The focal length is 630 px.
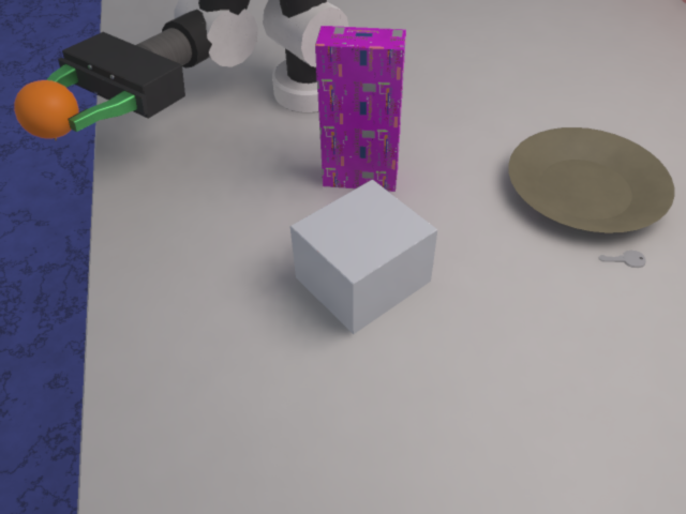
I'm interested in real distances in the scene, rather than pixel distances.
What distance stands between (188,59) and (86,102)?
4.702ft

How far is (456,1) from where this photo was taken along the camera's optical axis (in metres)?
1.069

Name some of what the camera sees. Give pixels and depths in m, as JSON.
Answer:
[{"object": "key", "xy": [627, 258], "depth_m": 0.670}, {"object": "box", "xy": [363, 254], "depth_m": 0.580}, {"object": "plate", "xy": [591, 180], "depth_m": 0.753}]

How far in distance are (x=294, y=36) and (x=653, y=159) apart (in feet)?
1.503

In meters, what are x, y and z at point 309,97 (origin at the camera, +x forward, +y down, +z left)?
(0.839, -0.212, 0.045)

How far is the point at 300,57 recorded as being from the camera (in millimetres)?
797

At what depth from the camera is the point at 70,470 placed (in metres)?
1.211

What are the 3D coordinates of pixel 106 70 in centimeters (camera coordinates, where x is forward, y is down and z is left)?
(69.3, -20.6, 26.0)

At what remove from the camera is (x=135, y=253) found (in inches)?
27.27

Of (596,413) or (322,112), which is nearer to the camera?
(596,413)

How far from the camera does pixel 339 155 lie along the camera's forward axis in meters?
0.721

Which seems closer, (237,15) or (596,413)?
(596,413)

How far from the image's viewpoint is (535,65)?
93.1 cm

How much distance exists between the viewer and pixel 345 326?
619 millimetres

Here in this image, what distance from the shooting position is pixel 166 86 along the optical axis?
70.7 centimetres

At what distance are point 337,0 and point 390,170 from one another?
1.618 ft

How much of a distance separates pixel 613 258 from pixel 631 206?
0.088m

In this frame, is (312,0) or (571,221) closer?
(571,221)
